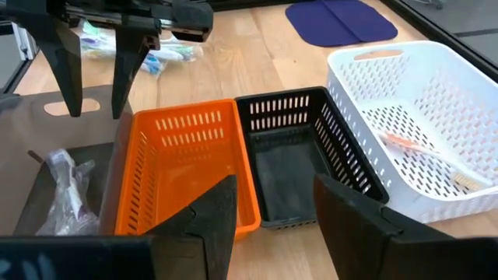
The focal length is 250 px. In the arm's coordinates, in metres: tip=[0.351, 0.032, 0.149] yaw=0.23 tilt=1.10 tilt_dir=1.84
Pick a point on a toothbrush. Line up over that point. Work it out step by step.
Toothbrush: at (465, 176)
Where the gripper would land: (273, 273)
Gap right in the image ≈ 0.208 m
Gap up in the image ≈ 0.091 m
Image right, in the arm's axes = (cos(yaw), sin(yaw)) = (cos(0.23), sin(0.23)) = (0.974, 0.228)
Image up, in the arm's axes = (-sin(yaw), cos(yaw)) = (-0.228, 0.974)
Move = gap right * image right + gap up * image up = 0.208 * (0.974, 0.228) + 0.091 * (-0.228, 0.974) = (0.182, 0.136) m
Target = tip + move = (0.351, 0.032) + (0.182, 0.136) = (0.533, 0.168) m
Length of the move = sqrt(0.182^2 + 0.136^2) = 0.227 m
Already lined up (within 0.02 m)? 0.227 >= 0.02, so no
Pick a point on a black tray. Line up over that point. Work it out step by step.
Black tray: at (301, 143)
Where the gripper would land: (273, 273)
Gap right in the image ≈ 0.042 m
Gap up in the image ≈ 0.145 m
Image right, in the arm's axes = (cos(yaw), sin(yaw)) = (cos(0.23), sin(0.23)) = (0.974, 0.228)
Image up, in the arm's axes = (-sin(yaw), cos(yaw)) = (-0.228, 0.974)
Move = gap right * image right + gap up * image up = 0.042 * (0.974, 0.228) + 0.145 * (-0.228, 0.974) = (0.008, 0.151) m
Target = tip + move = (0.351, 0.032) + (0.008, 0.151) = (0.359, 0.183) m
Length of the move = sqrt(0.008^2 + 0.151^2) = 0.151 m
Already lined up (within 0.02 m)? 0.151 >= 0.02, so no
